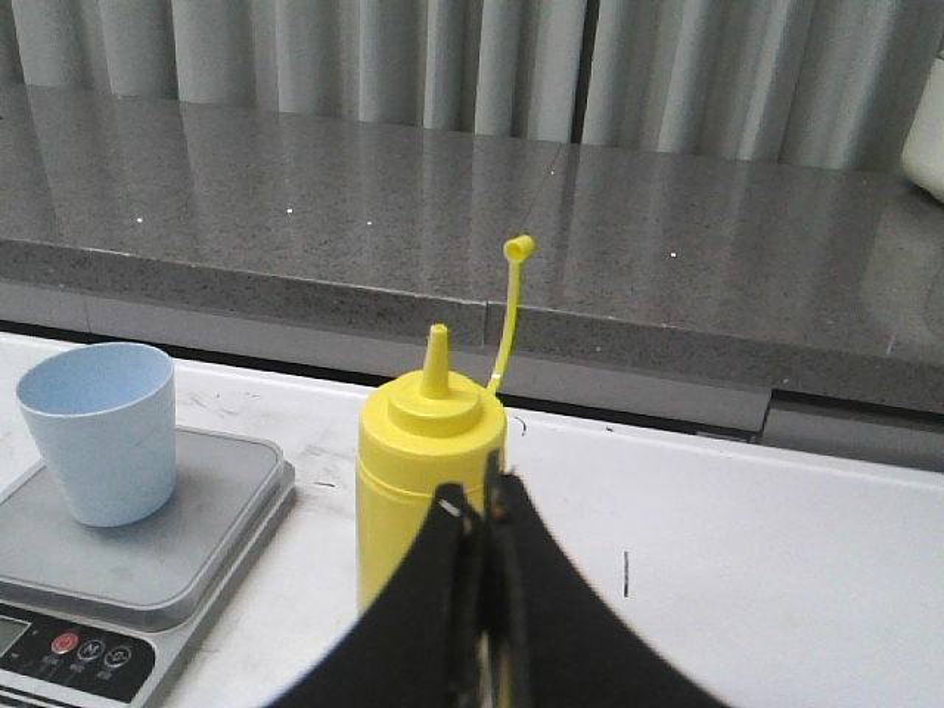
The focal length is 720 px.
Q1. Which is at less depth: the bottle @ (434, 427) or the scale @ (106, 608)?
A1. bottle

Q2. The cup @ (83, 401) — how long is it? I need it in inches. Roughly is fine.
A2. 4

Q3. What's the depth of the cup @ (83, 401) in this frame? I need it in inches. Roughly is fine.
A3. 16

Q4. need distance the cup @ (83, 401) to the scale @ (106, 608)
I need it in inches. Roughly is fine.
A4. 4

